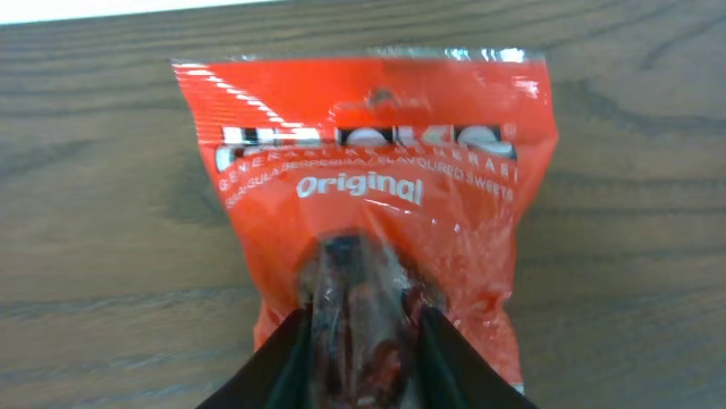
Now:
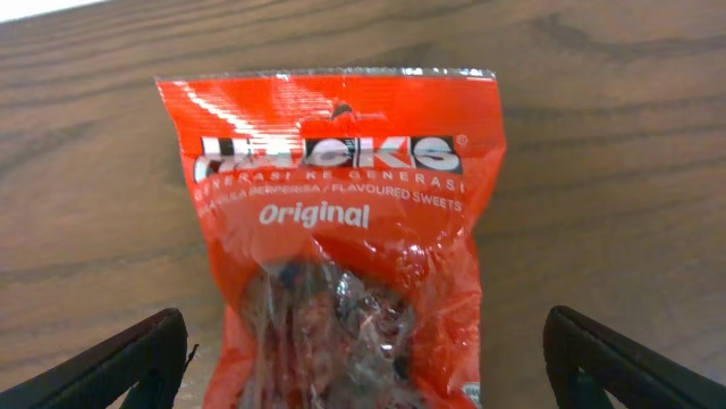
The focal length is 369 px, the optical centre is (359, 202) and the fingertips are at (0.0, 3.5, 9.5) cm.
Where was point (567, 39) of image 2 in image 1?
[597, 105]
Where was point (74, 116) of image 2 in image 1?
[71, 133]
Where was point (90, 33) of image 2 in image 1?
[98, 46]
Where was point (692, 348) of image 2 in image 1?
out of view
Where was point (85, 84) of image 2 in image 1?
[86, 99]
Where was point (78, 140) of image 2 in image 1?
[72, 159]
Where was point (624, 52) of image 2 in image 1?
[652, 124]
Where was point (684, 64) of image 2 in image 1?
[711, 142]
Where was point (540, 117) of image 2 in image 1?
[569, 183]
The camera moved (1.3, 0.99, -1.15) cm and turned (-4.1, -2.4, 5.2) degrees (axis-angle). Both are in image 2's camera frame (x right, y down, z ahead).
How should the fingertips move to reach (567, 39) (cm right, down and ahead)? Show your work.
Match in image 1: (597, 105)
Lens distortion: small
With the camera's turn undone = (597, 105) rotated by (4.1, 2.4, -5.2) degrees = (614, 50)
Disparity in x = 614 - 567 = 47 px
Pixels from centre = 614 - 359 = 255 px
Depth = (focal length * move right - pixels from centre * move ahead) / disparity = (369 * 1.3 - 255 * (-1.15)) / 47 = (479.7 - (-293.25)) / 47 = 772.95 / 47 = 16.4 cm
Right of the camera: about 9.4 cm
Down from the camera: about -7.3 cm
From the fingertips = (right, down, depth) - fingertips = (9.4, -7.3, 16.4) - (0.0, 3.5, 9.5) = (9.4, -10.8, 6.9) cm
If I closed now, would that point be between the fingertips? no
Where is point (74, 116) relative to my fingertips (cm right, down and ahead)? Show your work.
Match in image 1: (71, 133)
Lens distortion: small
With the camera's turn undone = (71, 133) rotated by (4.1, 2.4, -5.2) degrees = (85, 133)
Disparity in y = 133 - 116 = 17 px
Pixels from centre = 133 - 202 = -69 px
Depth = (focal length * move down - pixels from centre * move ahead) / disparity = (369 * 0.99 - (-69) * (-1.15)) / 17 = (365.31 - 79.35) / 17 = 285.96 / 17 = 16.8 cm
Right of the camera: about -13.2 cm
Down from the camera: about -4.0 cm
From the fingertips = (right, down, depth) - fingertips = (-13.2, -4.0, 16.8) - (0.0, 3.5, 9.5) = (-13.2, -7.5, 7.3) cm
If I closed now, would that point be between the fingertips? no
